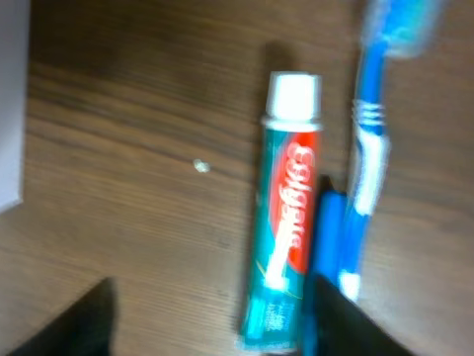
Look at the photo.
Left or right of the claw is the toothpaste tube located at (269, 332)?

right

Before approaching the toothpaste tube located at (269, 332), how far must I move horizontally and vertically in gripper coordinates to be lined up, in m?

right by 0.036 metres and down by 0.072 metres

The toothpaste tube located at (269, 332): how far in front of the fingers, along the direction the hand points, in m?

about 0.046 metres

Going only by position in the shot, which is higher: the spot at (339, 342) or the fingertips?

the fingertips

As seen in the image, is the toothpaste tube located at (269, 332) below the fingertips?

yes

